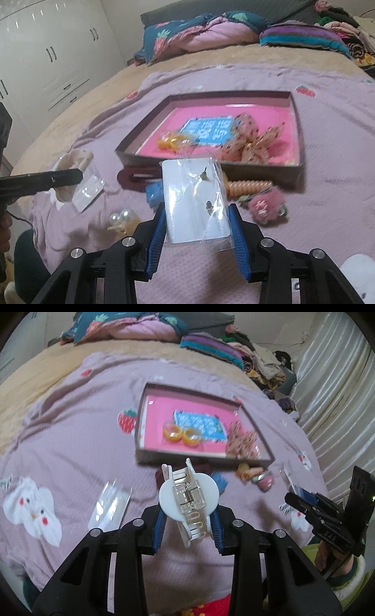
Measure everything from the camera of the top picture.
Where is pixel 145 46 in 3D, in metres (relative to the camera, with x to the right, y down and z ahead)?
(-0.362, -0.888, 1.279)

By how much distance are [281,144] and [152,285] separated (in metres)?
0.269

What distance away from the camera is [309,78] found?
0.423 m

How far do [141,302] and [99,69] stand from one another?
2.836 m

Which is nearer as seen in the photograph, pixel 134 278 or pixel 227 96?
pixel 134 278

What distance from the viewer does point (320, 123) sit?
0.265 m

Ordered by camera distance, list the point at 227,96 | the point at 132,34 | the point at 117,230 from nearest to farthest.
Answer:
the point at 117,230
the point at 227,96
the point at 132,34

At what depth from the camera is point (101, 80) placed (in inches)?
90.60

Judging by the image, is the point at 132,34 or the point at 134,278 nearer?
the point at 134,278

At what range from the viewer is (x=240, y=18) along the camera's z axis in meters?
0.977

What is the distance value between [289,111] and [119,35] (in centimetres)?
298.0

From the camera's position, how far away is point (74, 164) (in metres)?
0.187

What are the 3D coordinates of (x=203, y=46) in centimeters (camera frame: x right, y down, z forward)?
(10.8, -78.3, 115.8)

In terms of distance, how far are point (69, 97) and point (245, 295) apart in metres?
2.566

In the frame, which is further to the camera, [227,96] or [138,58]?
[138,58]

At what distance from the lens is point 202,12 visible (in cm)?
159.0

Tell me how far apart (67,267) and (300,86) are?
21.47 inches

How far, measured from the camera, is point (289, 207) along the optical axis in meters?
0.178

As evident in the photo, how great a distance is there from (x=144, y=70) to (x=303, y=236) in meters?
1.356

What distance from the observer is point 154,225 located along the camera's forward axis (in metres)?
0.093

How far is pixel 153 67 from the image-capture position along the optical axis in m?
1.201

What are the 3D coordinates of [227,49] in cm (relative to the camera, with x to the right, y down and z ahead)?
(25.6, -69.6, 103.7)

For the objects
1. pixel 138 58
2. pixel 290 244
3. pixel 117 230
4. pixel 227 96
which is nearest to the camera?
pixel 290 244
